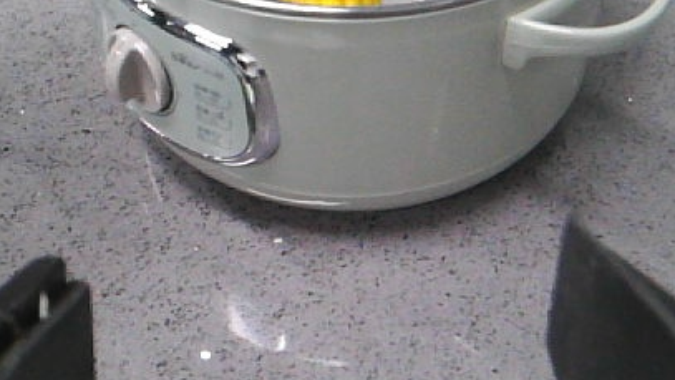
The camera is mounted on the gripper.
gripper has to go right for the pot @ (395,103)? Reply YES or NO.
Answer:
YES
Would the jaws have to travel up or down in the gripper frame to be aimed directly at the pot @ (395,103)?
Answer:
down
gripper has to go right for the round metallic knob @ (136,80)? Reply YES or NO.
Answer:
NO
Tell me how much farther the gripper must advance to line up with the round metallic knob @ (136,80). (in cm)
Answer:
22.5 centimeters
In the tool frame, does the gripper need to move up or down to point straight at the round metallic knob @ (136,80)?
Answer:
down
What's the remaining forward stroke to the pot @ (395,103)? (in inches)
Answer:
7.9 inches
